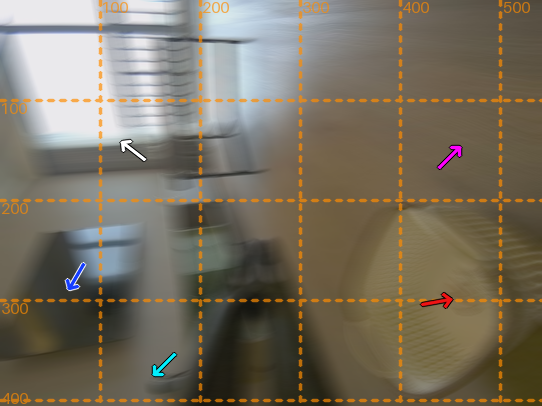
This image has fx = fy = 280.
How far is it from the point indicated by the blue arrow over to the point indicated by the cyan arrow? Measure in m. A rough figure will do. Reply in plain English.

It comes to 0.9 m.

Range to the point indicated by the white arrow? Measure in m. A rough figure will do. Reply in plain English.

About 3.5 m.

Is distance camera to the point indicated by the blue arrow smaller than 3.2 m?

yes

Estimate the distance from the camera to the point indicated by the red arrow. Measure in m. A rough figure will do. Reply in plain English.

Its depth is about 0.5 m.

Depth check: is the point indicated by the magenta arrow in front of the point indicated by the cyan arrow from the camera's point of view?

yes

